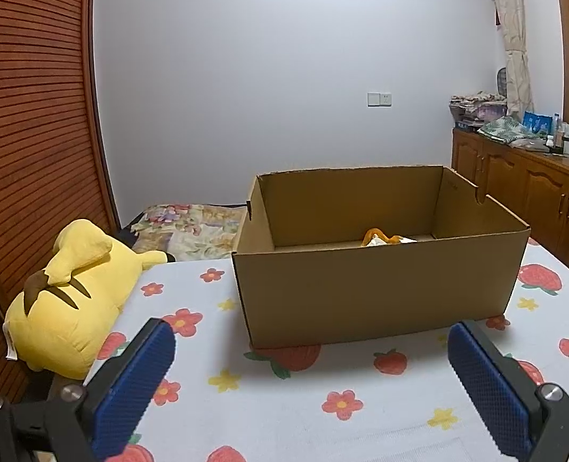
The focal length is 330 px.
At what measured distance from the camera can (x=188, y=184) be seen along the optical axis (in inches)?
85.87

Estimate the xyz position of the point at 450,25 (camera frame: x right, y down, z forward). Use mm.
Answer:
(1148, -1472, 1767)

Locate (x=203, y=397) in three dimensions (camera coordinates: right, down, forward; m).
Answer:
(-0.081, 0.160, 0.282)

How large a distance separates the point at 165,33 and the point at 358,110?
1392mm

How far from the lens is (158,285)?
1.514 feet

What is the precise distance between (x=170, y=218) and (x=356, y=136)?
136.6 centimetres

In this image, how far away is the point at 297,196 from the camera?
19.73 inches

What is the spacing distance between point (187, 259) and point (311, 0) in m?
1.752

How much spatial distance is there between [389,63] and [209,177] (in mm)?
1442

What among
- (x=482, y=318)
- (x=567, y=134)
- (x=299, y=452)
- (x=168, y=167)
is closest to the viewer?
(x=299, y=452)

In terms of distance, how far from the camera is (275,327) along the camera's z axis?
32.0 cm

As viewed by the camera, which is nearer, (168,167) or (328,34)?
(328,34)

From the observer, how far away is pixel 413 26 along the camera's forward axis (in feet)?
5.852

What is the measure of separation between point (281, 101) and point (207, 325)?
1868 millimetres

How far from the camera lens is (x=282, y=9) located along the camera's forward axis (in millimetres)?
1730

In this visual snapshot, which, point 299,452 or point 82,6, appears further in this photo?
point 82,6

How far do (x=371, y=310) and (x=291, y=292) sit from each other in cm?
8.3

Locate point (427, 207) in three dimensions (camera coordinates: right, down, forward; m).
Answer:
(0.236, -0.039, 0.505)

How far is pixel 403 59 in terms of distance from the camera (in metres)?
1.887

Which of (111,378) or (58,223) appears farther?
(58,223)

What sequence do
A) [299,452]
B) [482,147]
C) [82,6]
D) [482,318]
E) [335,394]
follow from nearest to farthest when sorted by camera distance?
[299,452] → [335,394] → [482,318] → [82,6] → [482,147]

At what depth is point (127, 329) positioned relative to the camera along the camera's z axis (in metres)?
0.373

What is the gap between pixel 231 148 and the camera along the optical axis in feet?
6.891
